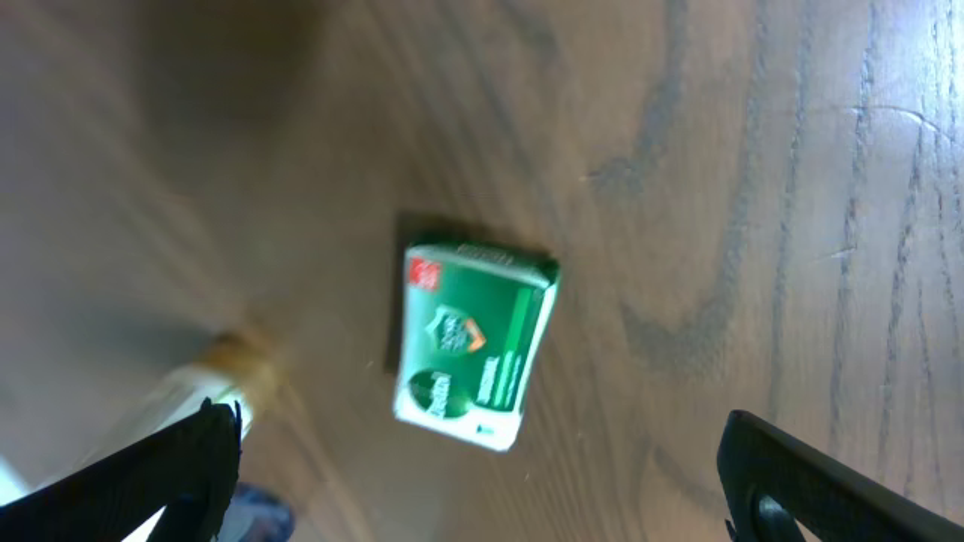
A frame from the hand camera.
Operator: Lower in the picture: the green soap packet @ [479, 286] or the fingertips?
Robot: the fingertips
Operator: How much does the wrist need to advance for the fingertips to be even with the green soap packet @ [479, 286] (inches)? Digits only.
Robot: 3.4
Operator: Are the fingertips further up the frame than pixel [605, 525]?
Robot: yes
